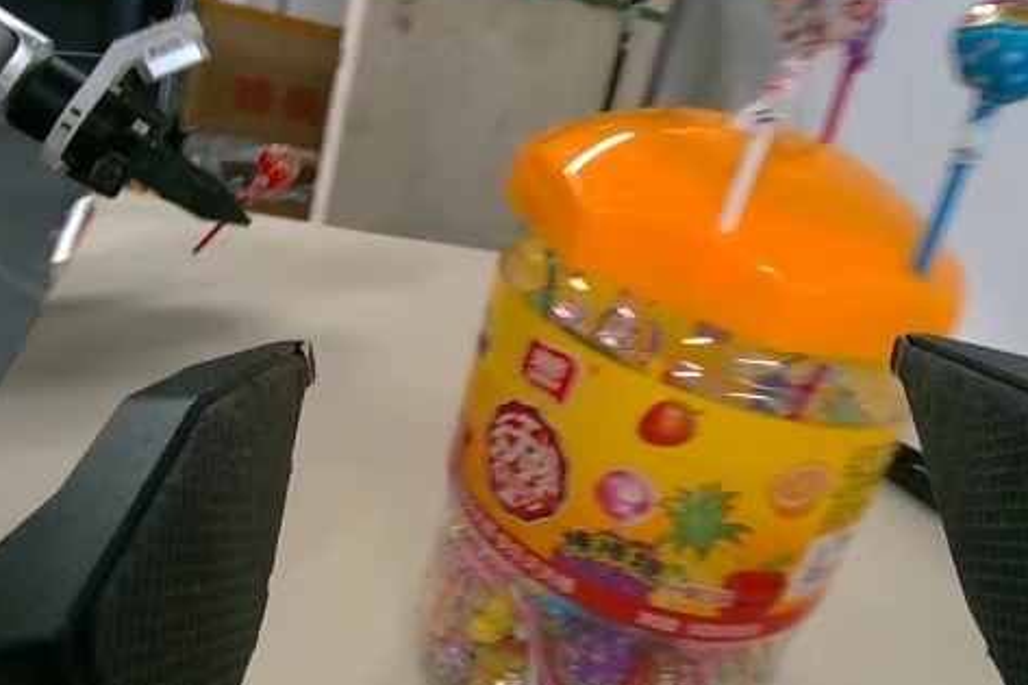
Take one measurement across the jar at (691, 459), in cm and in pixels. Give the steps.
Actual span ≈ 13.0 cm
Edge pixels: (462, 411), (872, 498)
Span in pixels = √((872 − 462)² + (498 − 411)²) = 419 px
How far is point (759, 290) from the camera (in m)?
0.21
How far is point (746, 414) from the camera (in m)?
0.23
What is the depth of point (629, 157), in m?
0.24
